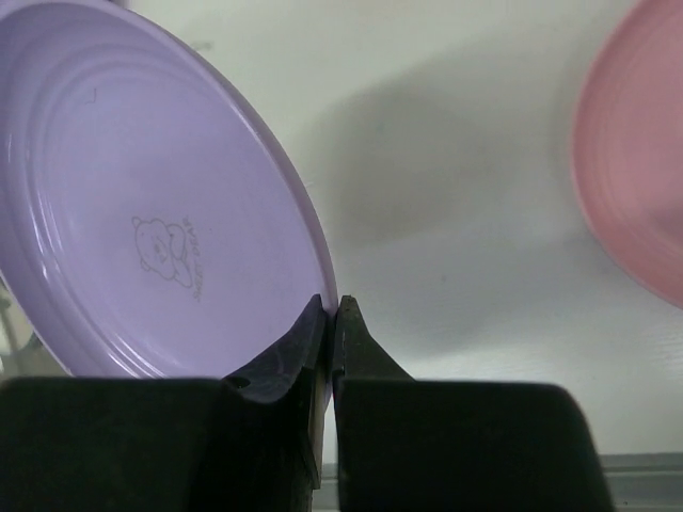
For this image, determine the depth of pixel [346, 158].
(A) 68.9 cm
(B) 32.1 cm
B
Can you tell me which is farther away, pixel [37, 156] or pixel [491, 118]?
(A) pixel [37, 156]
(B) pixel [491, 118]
B
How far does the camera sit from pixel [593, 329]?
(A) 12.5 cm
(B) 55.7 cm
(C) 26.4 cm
C
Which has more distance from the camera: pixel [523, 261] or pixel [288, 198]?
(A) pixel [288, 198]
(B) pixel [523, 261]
B
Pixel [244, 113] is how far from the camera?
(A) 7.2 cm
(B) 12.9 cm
B
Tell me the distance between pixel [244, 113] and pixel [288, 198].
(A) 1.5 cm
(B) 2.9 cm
B
